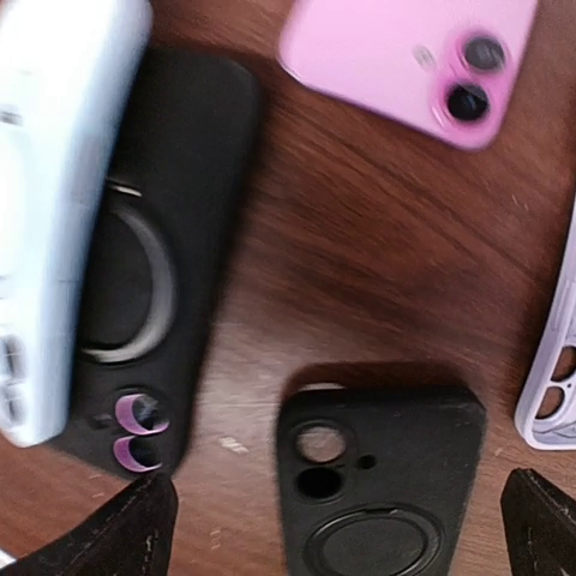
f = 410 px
Turn this picture through a full turn: is the pink phone then on the right or left of it? Return JSON.
Answer:
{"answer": "right"}
Splitting the image down the middle, would the left piece hold more or less of the pink phone than the right piece? Return JSON.
Answer:
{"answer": "less"}
